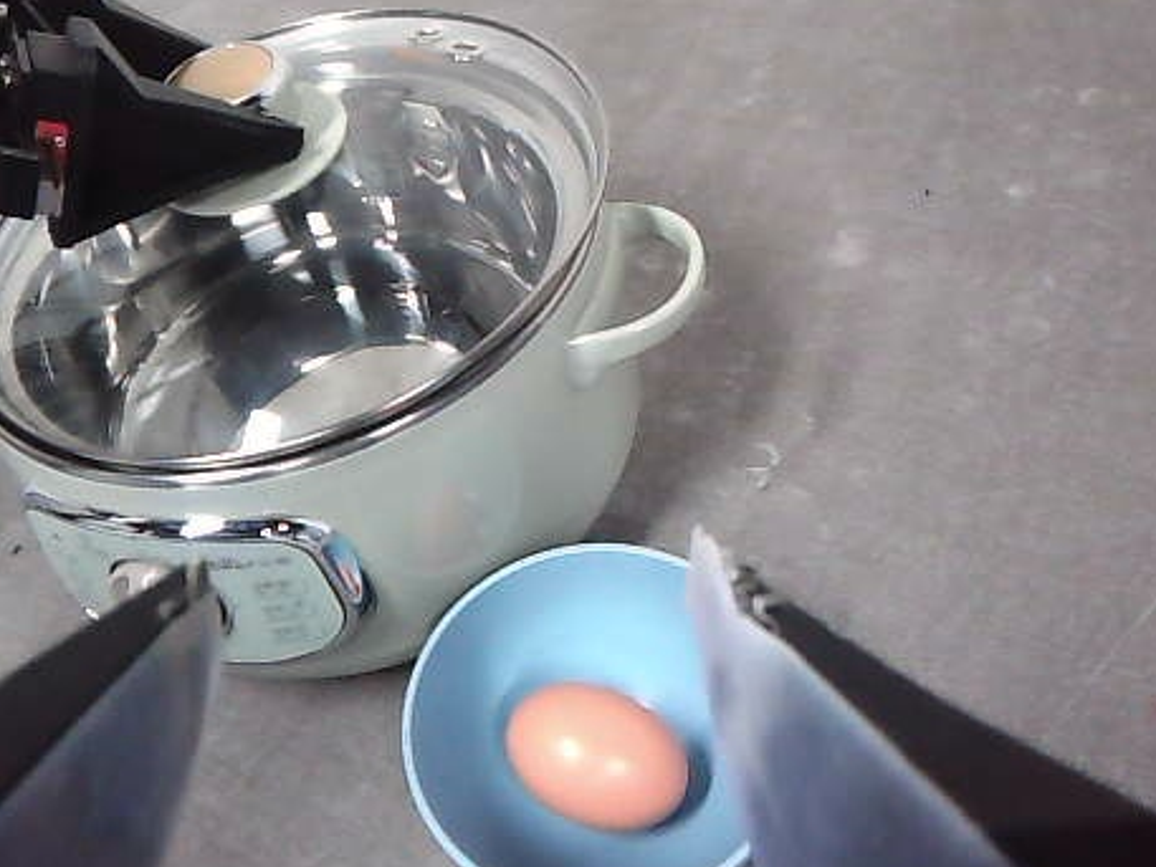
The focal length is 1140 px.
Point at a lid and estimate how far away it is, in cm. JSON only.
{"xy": [368, 248], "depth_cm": 52.0}
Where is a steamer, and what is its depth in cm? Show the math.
Position in the image: (570, 425)
Edges: (41, 547), (605, 137)
Apparent size = √((605 - 41)² + (547 - 137)²) = 697 px
Real size ≈ 23.8 cm
Distance from the camera = focal length · real size / apparent size = 1140 · 23.8 / 697 = 38.9 cm
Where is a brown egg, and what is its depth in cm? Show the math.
Position in the image: (598, 757)
Edges: (510, 714), (682, 799)
Apparent size = √((682 - 510)² + (799 - 714)²) = 192 px
Real size ≈ 6.0 cm
Distance from the camera = focal length · real size / apparent size = 1140 · 6.0 / 192 = 35.6 cm
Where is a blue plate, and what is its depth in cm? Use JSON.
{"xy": [459, 676], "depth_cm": 37.9}
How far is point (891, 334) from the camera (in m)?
0.51
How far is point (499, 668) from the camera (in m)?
0.39
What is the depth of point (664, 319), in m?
0.37
